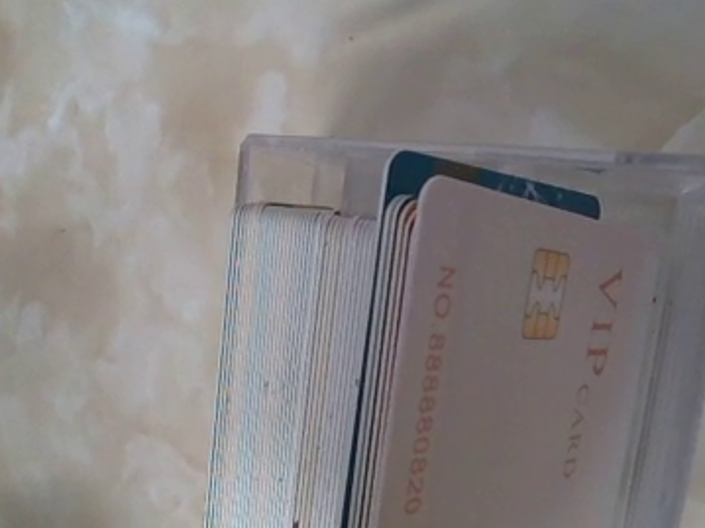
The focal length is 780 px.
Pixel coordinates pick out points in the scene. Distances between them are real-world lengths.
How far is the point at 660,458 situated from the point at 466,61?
3.85 inches

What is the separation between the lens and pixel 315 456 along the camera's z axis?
0.107 m

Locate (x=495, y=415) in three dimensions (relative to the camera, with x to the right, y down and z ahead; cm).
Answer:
(1.9, 2.0, 10.2)

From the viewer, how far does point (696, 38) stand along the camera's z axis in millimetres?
150

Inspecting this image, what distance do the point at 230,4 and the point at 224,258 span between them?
7.1 centimetres

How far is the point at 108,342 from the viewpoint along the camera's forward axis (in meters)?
0.262

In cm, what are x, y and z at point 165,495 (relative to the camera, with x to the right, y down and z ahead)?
(-6.0, 7.4, 24.5)

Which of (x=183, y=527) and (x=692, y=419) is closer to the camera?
(x=692, y=419)

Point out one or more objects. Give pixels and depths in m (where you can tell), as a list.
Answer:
- clear box [702,344]
- credit cards [299,381]: 0.111 m

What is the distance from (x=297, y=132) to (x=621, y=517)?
12.6cm

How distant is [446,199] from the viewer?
89mm

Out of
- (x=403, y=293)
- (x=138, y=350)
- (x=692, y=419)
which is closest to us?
(x=403, y=293)

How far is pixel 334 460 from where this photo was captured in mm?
103

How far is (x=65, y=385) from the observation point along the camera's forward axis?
0.277m

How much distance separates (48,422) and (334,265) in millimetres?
217

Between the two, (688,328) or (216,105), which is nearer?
(688,328)

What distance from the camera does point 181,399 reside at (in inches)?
9.45

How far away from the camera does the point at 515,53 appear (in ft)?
0.569
